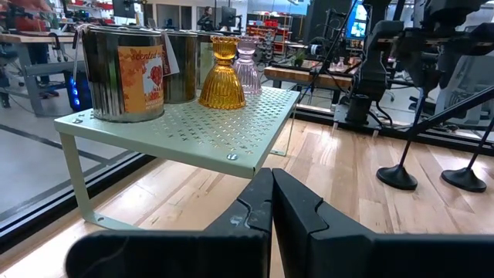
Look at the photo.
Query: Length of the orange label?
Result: Approximately 66 mm.
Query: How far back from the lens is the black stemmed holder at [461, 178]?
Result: I'd estimate 476 mm.
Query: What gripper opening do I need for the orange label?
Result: Roughly 44 mm.
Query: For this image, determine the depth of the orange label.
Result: That's 247 mm.
